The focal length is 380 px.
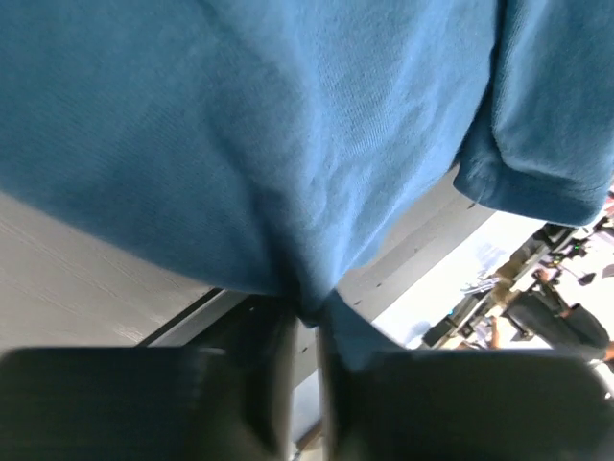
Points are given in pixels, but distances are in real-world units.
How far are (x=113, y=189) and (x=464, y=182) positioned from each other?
14.1cm

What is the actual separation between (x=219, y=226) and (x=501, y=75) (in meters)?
0.100

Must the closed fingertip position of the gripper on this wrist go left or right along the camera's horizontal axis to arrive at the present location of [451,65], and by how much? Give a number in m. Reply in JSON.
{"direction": "right", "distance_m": 0.041}

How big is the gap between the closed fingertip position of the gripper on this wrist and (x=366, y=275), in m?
0.058

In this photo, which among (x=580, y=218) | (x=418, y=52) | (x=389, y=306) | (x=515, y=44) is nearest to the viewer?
(x=418, y=52)

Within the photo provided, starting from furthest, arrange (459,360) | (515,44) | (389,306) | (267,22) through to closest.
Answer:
(389,306) → (515,44) → (267,22) → (459,360)

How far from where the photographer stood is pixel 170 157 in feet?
0.229

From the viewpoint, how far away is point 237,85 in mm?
66

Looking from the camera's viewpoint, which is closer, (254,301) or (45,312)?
(45,312)

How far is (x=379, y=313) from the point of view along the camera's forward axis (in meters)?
0.276

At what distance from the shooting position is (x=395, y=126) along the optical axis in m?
0.102

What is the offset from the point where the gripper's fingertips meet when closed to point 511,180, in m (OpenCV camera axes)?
(0.086, -0.041, 0.007)

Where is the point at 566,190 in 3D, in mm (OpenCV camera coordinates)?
(102, -18, 148)

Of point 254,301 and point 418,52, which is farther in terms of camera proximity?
point 254,301

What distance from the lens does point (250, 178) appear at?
8.2 cm

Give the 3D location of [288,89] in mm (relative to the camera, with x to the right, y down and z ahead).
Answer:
(-4, -27, 70)

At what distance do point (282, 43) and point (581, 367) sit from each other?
2.45 inches

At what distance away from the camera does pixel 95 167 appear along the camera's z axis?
6.3 cm

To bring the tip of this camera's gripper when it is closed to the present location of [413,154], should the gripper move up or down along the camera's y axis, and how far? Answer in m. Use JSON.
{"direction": "up", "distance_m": 0.043}

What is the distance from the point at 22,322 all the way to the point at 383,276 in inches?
6.95

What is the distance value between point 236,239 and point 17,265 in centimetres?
4.4

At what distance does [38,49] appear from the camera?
0.049 metres

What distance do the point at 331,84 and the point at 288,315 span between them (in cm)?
6.0

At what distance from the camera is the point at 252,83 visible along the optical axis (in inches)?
2.63

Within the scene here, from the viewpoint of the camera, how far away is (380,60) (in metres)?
0.083

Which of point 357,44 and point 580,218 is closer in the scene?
point 357,44

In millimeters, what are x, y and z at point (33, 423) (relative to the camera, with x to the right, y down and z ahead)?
(-22, 15, 30)
